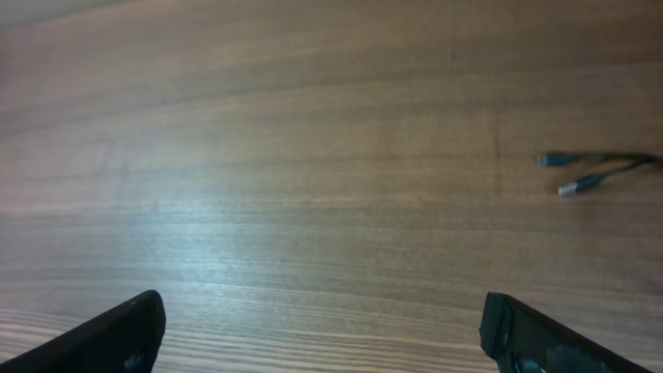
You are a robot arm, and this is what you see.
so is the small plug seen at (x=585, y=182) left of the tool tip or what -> no
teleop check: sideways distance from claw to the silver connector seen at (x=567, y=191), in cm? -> The lateral move that lines the hand up with the silver connector seen at (x=567, y=191) is 20.8 centimeters right.
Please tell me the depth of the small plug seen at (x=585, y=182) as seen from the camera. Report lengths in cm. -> From the viewpoint of this photo, the small plug seen at (x=585, y=182) is 29.1 centimeters away.
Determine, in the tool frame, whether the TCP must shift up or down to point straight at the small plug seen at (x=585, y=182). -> To aim directly at the small plug seen at (x=585, y=182), the end effector must shift, in its own frame, down.
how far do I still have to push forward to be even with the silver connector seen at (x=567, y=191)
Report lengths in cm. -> The approach depth from the fingertips to the silver connector seen at (x=567, y=191) is about 19.3 centimeters.
